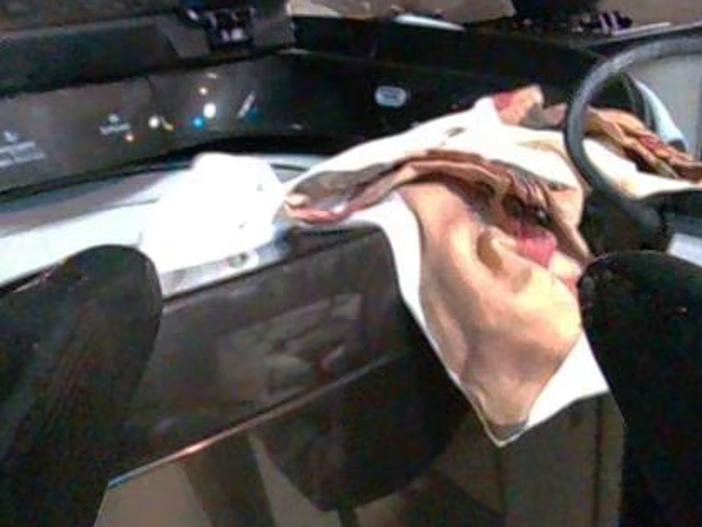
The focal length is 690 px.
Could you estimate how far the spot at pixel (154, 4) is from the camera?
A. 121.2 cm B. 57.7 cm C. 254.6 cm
B.
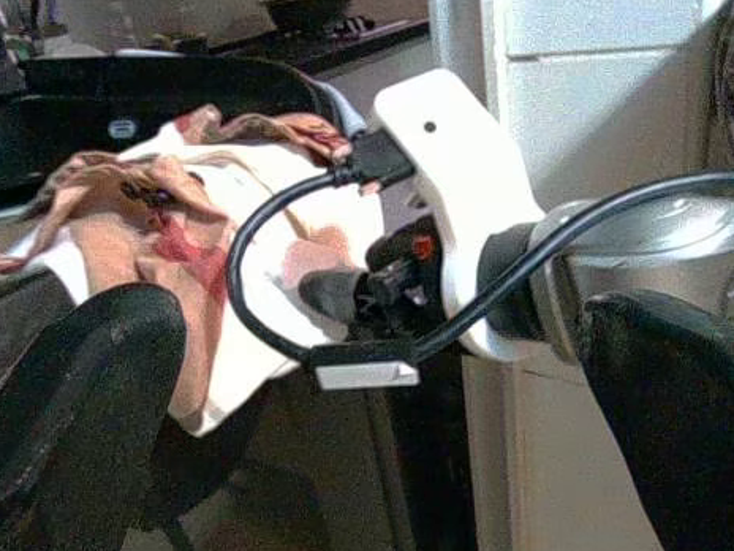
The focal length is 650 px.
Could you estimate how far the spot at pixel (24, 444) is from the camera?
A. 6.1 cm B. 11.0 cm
A.
